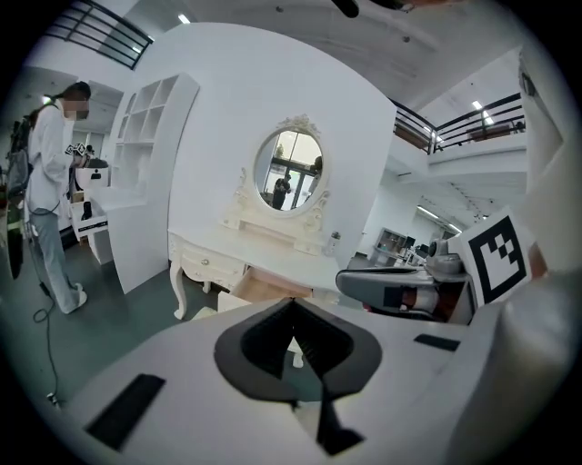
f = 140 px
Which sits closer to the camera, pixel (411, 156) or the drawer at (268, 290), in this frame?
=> The drawer at (268, 290)
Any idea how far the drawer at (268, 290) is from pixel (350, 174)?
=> 86.1 centimetres
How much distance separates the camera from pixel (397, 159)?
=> 240.5 centimetres
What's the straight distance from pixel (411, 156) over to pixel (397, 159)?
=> 33.4 centimetres
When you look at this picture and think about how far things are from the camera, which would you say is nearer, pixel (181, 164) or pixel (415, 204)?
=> Pixel (181, 164)
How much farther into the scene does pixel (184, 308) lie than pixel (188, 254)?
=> 17.0 centimetres
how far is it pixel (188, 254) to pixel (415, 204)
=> 541.3 centimetres
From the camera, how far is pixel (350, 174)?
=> 83.8 centimetres
